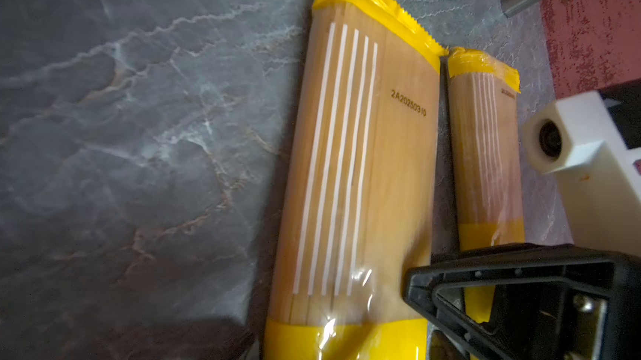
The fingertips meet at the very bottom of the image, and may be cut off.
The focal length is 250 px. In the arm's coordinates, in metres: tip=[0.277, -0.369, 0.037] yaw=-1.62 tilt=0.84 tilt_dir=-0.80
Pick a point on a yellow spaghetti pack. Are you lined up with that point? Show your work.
Yellow spaghetti pack: at (344, 338)
Going straight down, the gripper lands at: (335, 343)
Gap right in the picture ≈ 0.004 m
Gap up in the picture ≈ 0.000 m
Picture right, in the arm's axes = (cos(yaw), sin(yaw)) = (cos(-1.62), sin(-1.62)) = (-0.049, -0.999)
Picture up, in the arm's axes = (-sin(yaw), cos(yaw)) = (0.999, -0.049)
Move = gap right · picture right + gap up · picture up = 0.004 · (-0.049, -0.999) + 0.000 · (0.999, -0.049) = (0.000, -0.004) m
New position = tip + move = (0.277, -0.369) + (0.000, -0.004) = (0.277, -0.373) m
Length of the move = √(0.000² + (-0.004)²) = 0.004 m
Lined up (within 0.02 m)? 0.004 < 0.02, so yes
